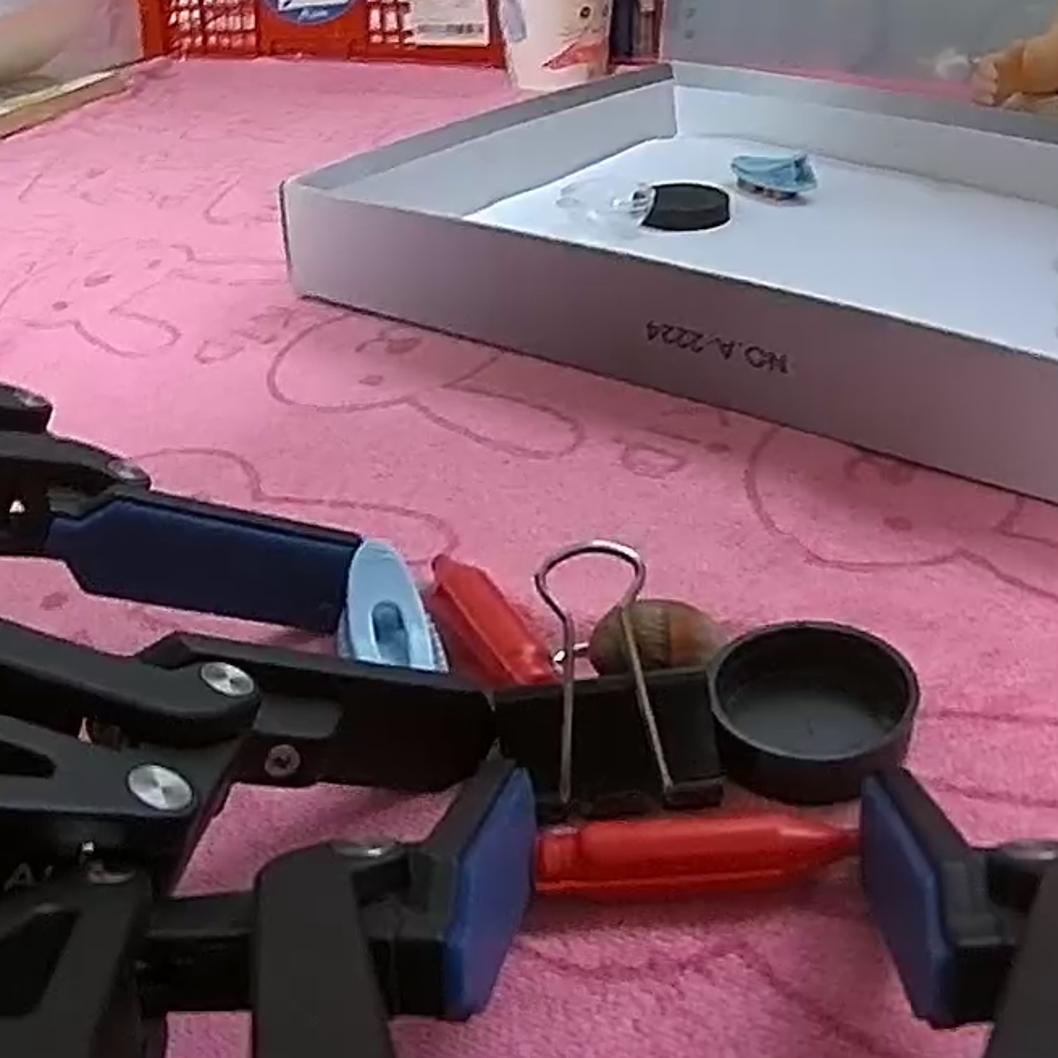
The black cap located at 814,708 is not as close as the black binder clip to which side edge of the photo, right or left? Answer: Left.
Which word wrongly describes where the black binder clip is relative to the black cap located at 814,708, left or right? Answer: Right.
